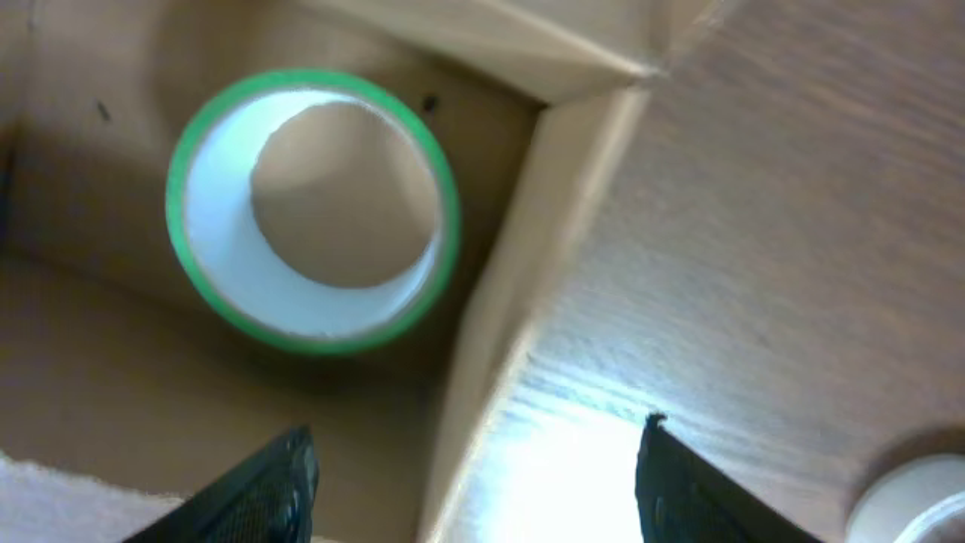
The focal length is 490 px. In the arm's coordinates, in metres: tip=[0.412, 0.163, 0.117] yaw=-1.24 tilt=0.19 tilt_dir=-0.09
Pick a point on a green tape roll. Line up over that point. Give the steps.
Green tape roll: at (314, 211)
Where the gripper would land: (457, 279)
Error right in the picture ~ -0.059 m
Error up in the picture ~ 0.030 m
Picture right, in the arm's axes = (cos(yaw), sin(yaw)) = (cos(-1.24), sin(-1.24)) = (0.325, -0.946)
Picture up, in the arm's axes = (-sin(yaw), cos(yaw)) = (0.946, 0.325)
Move = error right * picture right + error up * picture up = -0.059 * (0.325, -0.946) + 0.030 * (0.946, 0.325) = (0.009, 0.066) m
Target = tip + move = (0.412, 0.163) + (0.009, 0.066) = (0.421, 0.229) m
Length of the move = sqrt(0.009**2 + 0.066**2) = 0.067 m
Lined up to begin with (within 0.02 m)? 0.067 >= 0.02, so no
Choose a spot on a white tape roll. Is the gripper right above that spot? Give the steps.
White tape roll: at (917, 506)
Where the gripper would land: (457, 279)
Error right in the picture ~ 0.228 m
Error up in the picture ~ -0.116 m
Picture right, in the arm's axes = (cos(yaw), sin(yaw)) = (cos(-1.24), sin(-1.24)) = (0.325, -0.946)
Picture up, in the arm's axes = (-sin(yaw), cos(yaw)) = (0.946, 0.325)
Move = error right * picture right + error up * picture up = 0.228 * (0.325, -0.946) + (-0.116) * (0.946, 0.325) = (-0.036, -0.253) m
Target = tip + move = (0.412, 0.163) + (-0.036, -0.253) = (0.376, -0.090) m
Length of the move = sqrt((-0.036)**2 + (-0.253)**2) = 0.256 m
Lined up (within 0.02 m)? 0.256 >= 0.02, so no
